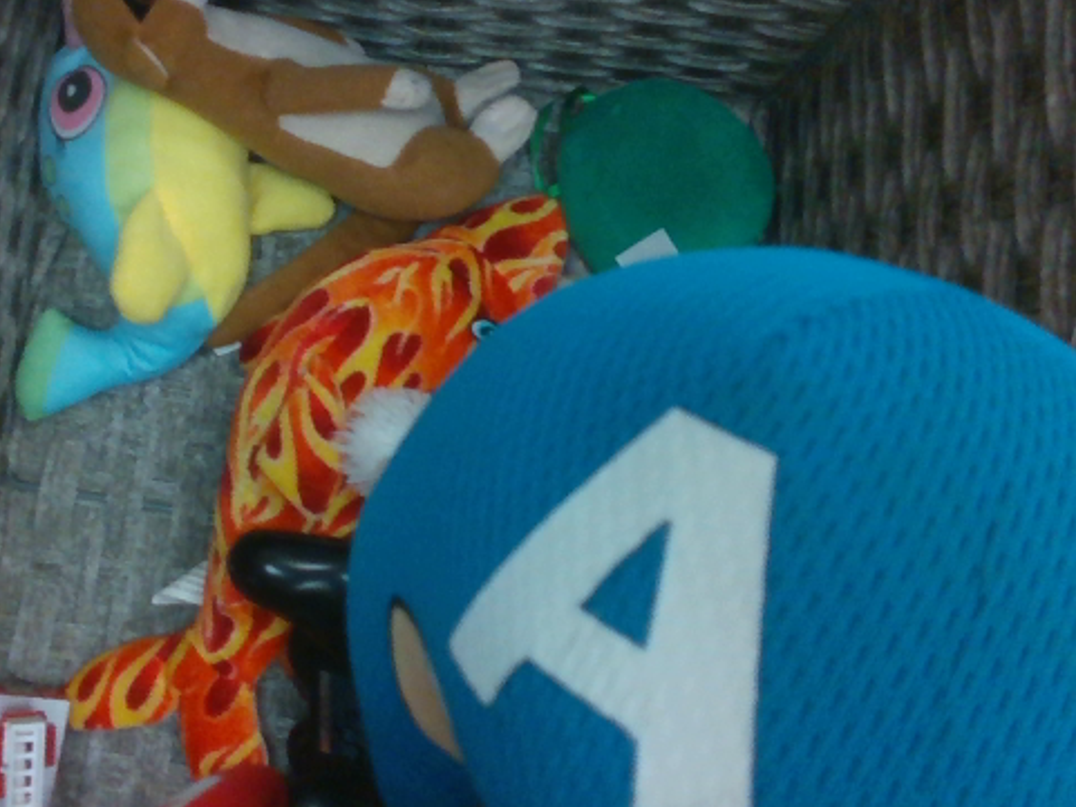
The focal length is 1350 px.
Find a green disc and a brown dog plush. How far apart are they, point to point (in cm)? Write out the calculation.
Green disc: pixel (649, 162), depth ~ 60.4 cm
Brown dog plush: pixel (271, 86), depth ~ 54.5 cm
Difference across the image ~ 16.5 cm
Depth difference = 60.4 - 54.5 = 5.9 cm
Total distance = sqrt(difference across the image**2 + depth difference**2) = sqrt(16.5**2 + 5.9**2) = 17.5 cm
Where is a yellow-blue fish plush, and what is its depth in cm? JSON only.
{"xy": [150, 229], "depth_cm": 57.2}
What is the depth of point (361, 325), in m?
0.55
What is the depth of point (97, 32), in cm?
54.1
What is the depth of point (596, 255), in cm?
60.5
